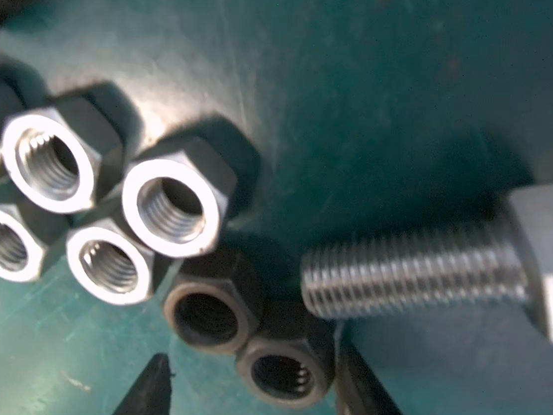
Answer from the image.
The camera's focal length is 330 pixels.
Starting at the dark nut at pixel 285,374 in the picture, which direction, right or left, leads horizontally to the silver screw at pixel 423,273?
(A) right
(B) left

(A) right

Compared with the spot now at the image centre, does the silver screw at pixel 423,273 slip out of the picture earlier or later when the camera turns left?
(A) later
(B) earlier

(B) earlier

